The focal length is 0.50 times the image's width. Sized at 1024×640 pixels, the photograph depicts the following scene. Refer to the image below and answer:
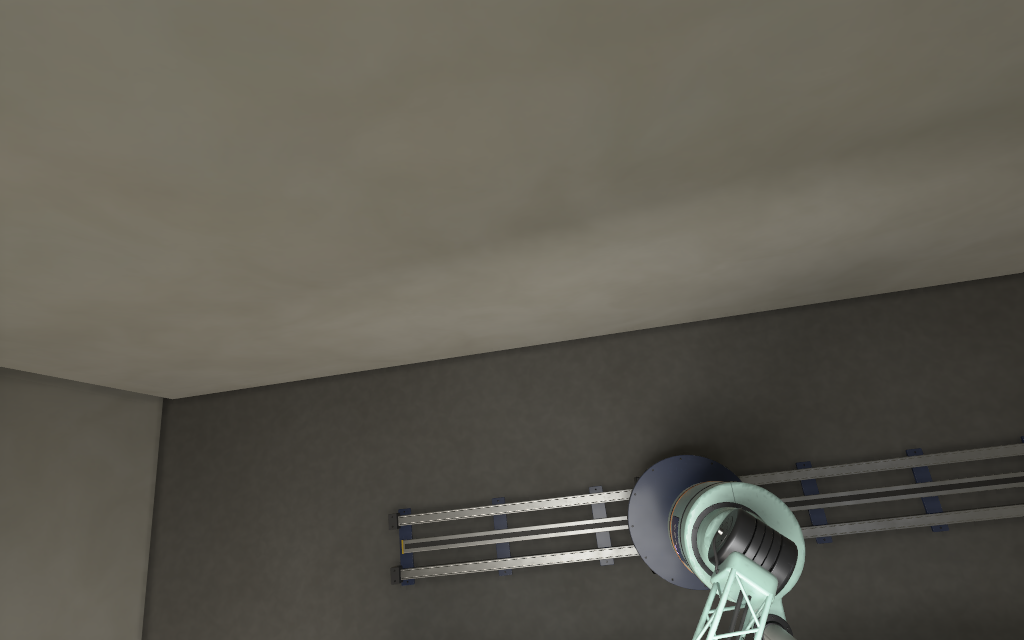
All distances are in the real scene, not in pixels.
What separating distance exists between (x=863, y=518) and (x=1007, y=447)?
0.637 meters

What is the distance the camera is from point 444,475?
8.158ft

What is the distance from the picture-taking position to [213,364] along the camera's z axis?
2.285m

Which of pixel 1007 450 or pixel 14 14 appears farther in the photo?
pixel 1007 450

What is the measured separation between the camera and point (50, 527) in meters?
2.143

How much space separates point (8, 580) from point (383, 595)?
4.557 feet

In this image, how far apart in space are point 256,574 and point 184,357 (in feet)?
3.644

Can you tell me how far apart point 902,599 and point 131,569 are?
3356 millimetres

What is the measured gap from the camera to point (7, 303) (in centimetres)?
149.0

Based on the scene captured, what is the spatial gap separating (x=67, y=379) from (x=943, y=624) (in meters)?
3.743

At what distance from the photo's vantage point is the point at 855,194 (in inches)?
56.79

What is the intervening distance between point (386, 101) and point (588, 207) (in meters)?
0.605

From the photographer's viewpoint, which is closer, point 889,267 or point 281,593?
point 889,267

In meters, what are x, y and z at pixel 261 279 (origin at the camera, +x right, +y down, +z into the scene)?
(-0.727, -0.118, 1.528)

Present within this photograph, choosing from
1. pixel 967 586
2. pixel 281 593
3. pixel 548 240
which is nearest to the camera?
pixel 548 240

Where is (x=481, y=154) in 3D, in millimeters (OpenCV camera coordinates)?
(-63, -340, 1082)

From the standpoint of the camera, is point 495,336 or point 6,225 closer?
point 6,225

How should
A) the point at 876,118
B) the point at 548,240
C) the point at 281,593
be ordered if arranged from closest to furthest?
the point at 876,118 → the point at 548,240 → the point at 281,593

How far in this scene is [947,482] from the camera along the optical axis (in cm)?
214.7

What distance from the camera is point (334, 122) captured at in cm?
94.4

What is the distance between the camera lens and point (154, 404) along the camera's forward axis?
9.045 feet

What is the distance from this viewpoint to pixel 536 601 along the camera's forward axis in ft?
7.458

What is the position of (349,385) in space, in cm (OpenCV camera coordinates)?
(-83.0, 33.5, 268.9)
